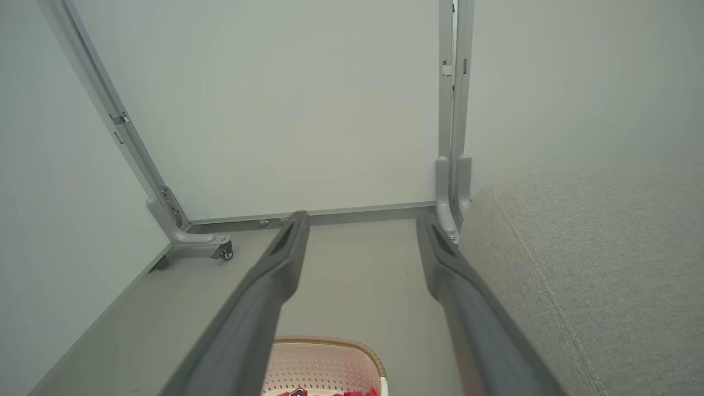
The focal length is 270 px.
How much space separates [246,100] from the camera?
782 mm

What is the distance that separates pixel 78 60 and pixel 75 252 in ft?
1.657

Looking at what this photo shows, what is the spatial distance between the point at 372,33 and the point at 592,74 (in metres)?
0.571

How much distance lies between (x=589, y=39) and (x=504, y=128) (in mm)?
273

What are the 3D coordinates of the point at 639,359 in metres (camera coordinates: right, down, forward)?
(0.227, 0.128, 0.197)

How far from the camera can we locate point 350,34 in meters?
0.677

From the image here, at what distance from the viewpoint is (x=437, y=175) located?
844 millimetres

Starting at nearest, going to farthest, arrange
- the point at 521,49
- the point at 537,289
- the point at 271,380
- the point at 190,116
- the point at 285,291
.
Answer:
the point at 285,291, the point at 537,289, the point at 271,380, the point at 521,49, the point at 190,116

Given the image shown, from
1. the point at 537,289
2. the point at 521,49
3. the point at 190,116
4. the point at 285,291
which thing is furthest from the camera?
the point at 190,116

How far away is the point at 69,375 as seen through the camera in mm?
627

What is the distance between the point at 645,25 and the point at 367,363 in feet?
3.204

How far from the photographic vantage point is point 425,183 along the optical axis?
875mm

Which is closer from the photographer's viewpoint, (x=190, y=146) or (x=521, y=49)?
(x=521, y=49)

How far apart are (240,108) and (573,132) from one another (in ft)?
3.152

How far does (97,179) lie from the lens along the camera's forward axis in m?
0.690

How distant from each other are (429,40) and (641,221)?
1.908ft

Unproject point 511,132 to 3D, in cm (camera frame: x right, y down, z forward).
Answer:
(45.6, -18.5, 76.0)

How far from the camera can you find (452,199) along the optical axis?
0.871 metres

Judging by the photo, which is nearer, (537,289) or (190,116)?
(537,289)

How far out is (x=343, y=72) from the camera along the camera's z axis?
2.375ft

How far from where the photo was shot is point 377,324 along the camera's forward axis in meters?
0.636

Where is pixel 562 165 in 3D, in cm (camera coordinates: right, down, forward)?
(63.3, -9.6, 79.2)

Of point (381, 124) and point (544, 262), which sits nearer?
point (544, 262)
